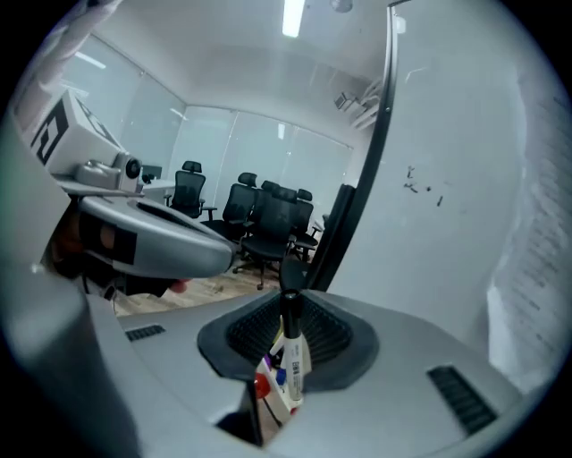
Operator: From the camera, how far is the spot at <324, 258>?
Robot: 18 cm.
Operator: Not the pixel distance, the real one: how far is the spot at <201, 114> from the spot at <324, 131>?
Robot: 244 cm.
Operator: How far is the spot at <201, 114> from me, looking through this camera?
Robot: 190 cm.
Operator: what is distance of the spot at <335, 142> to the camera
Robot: 228 cm.
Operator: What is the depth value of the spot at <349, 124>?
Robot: 217 cm.
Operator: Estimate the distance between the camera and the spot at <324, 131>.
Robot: 220 cm.
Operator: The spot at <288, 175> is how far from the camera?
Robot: 241 cm.
